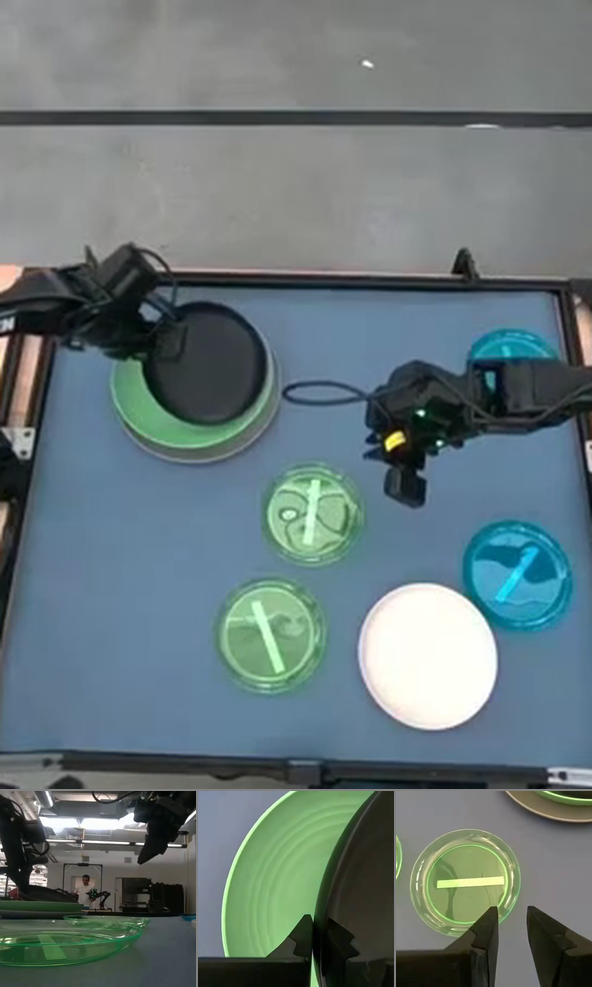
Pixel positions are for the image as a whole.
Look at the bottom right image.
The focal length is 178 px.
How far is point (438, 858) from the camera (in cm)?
27.0
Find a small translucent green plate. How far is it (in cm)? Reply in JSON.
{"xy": [464, 880], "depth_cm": 25.7}
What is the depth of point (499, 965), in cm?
22.6
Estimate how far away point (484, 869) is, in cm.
25.9
